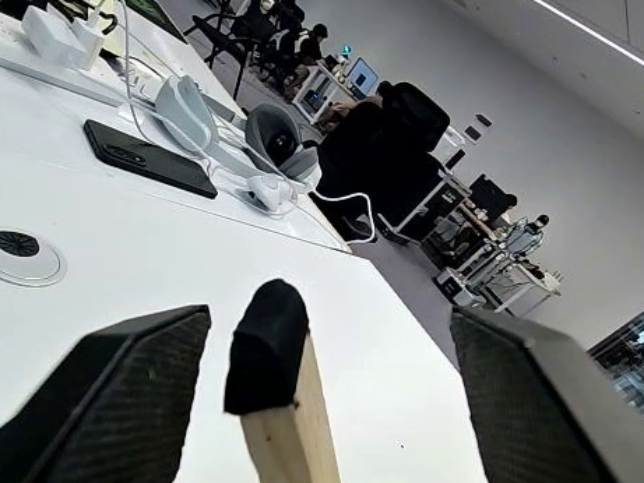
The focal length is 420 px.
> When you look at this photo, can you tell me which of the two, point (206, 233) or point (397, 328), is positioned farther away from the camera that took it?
point (397, 328)
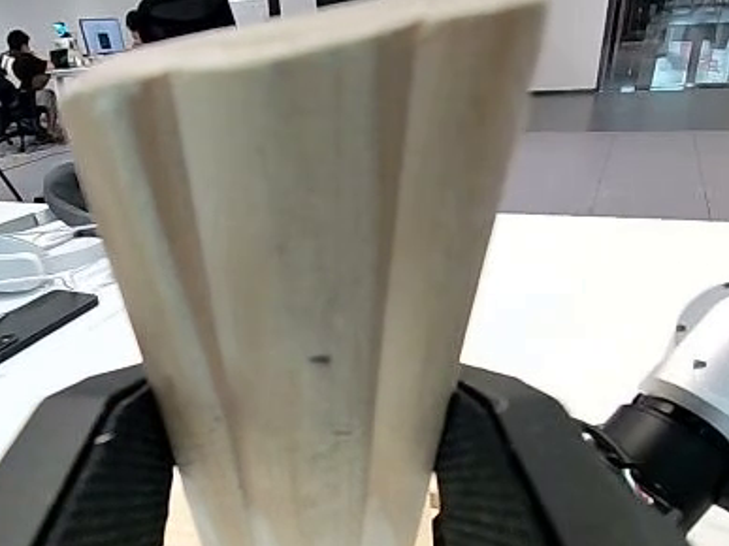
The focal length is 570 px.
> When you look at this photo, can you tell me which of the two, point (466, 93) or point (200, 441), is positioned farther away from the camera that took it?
point (200, 441)
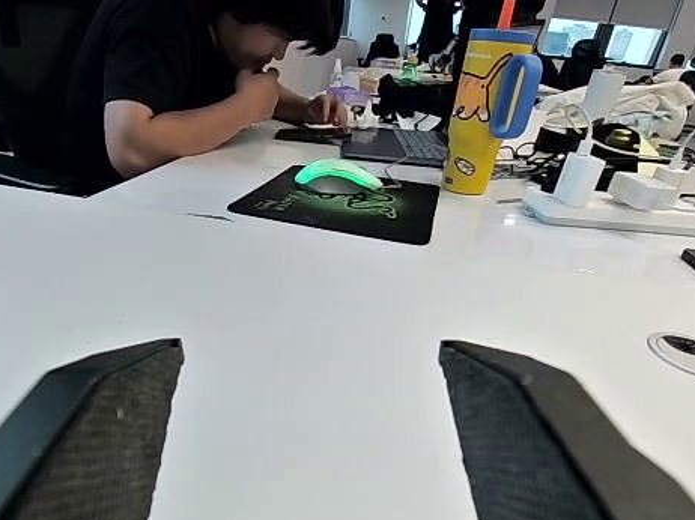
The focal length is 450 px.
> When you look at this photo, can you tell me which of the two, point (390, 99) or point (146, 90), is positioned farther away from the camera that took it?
point (390, 99)
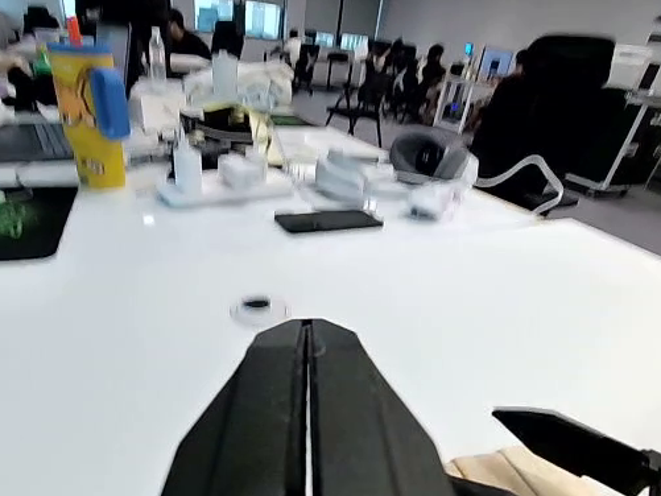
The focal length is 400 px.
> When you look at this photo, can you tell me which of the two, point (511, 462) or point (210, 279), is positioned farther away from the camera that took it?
point (210, 279)
